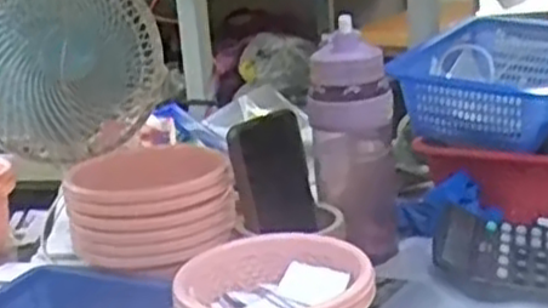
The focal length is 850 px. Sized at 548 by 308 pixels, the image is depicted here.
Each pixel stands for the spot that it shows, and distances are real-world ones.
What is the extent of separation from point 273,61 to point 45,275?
6.034ft

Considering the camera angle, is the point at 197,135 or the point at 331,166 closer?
the point at 331,166

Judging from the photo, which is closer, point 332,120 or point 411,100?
point 332,120

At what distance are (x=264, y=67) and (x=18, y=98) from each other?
1.709 meters

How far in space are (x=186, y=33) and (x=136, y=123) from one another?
0.931ft

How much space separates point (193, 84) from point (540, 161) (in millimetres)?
519

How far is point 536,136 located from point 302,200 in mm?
262

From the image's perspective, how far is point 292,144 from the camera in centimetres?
79.0

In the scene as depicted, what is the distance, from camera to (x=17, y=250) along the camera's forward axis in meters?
1.012

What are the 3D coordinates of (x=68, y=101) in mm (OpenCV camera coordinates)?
(-210, -54, 870)

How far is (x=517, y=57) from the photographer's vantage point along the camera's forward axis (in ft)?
3.618

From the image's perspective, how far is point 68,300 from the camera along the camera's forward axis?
0.768 m

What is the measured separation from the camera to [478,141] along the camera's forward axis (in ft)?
3.018

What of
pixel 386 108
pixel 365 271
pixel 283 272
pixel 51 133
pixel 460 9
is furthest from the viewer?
pixel 460 9

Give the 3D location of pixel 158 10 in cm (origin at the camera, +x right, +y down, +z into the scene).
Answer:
(-16.6, -20.6, 122.9)

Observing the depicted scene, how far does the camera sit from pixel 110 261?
754 mm

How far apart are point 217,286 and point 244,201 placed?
0.112m

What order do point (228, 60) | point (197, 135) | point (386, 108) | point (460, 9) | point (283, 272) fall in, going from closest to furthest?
point (283, 272)
point (386, 108)
point (197, 135)
point (460, 9)
point (228, 60)

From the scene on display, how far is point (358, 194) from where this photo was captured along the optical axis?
0.855 meters

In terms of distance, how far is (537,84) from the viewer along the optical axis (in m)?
1.117

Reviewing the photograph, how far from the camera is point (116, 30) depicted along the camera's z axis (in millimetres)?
912

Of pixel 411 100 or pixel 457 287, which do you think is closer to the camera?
pixel 457 287

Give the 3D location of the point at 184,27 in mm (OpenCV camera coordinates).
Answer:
(-124, -177, 1194)
